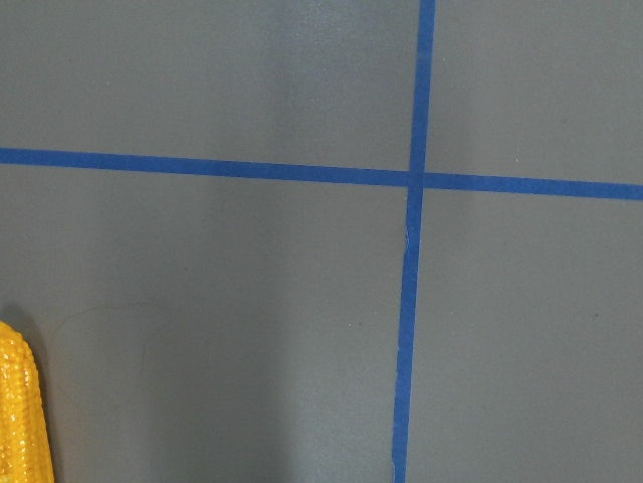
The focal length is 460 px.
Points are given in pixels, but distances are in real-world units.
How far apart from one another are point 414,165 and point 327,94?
73 mm

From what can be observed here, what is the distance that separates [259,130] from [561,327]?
9.27 inches

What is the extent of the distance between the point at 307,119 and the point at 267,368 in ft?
0.539

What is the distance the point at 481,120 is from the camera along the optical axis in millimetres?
301

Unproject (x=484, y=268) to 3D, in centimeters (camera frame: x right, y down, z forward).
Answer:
(10.6, 1.9, 30.3)

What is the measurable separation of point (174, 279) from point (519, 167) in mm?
236

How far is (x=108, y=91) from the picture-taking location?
298 millimetres

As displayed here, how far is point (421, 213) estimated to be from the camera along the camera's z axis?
0.302 metres

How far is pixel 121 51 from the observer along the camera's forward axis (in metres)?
0.298

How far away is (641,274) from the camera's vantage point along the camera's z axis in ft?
0.997

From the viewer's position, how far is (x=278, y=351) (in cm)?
30.3

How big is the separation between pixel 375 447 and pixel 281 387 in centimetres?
7.3

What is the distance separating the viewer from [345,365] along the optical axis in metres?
0.304

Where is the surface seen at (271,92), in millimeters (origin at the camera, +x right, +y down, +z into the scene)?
(-32, -95, 299)

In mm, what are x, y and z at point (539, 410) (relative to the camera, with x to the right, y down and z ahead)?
(143, 112, 305)

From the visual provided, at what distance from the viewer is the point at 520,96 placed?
300mm

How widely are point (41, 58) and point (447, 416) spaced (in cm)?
35.1

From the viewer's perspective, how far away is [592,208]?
0.993ft
